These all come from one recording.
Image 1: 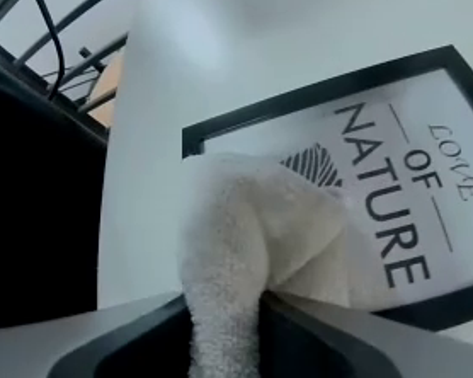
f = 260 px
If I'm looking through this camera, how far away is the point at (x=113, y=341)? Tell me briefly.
Maybe 63 mm.
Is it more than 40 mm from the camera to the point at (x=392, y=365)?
Yes
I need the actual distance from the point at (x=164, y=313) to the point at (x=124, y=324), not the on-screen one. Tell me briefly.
They're about 14 mm apart.
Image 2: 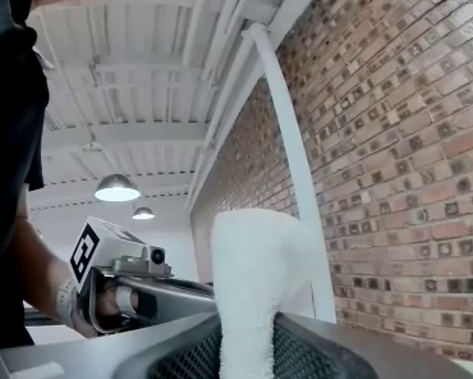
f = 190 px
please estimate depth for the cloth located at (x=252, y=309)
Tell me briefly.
Looks like 87 mm.
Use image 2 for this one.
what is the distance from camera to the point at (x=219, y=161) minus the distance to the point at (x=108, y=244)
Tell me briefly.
Depth difference is 2366 mm.
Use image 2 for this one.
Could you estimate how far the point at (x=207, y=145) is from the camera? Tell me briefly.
It's about 2574 mm away.
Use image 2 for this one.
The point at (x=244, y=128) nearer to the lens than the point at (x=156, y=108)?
Yes
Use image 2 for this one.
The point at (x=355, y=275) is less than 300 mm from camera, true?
No
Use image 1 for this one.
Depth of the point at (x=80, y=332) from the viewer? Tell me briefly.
65 mm, roughly.
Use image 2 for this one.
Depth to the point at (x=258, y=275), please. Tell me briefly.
It's about 94 mm away.
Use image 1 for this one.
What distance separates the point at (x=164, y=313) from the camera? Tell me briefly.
Approximately 82 mm.
